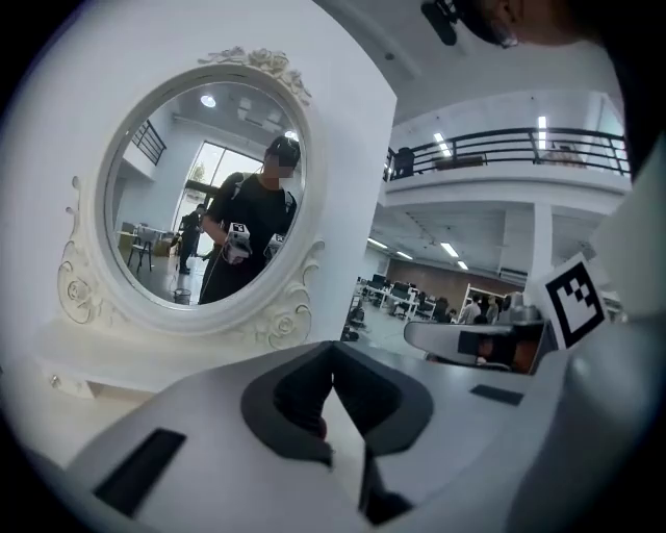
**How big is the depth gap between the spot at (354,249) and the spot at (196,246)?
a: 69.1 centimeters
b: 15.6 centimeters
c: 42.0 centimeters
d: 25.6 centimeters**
d

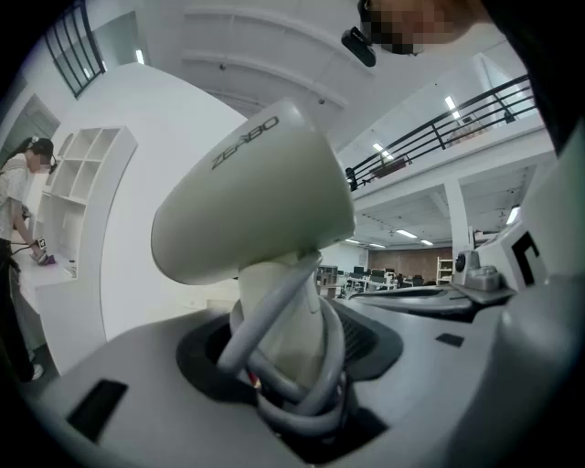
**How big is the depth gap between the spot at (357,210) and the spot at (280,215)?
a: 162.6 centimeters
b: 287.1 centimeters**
b

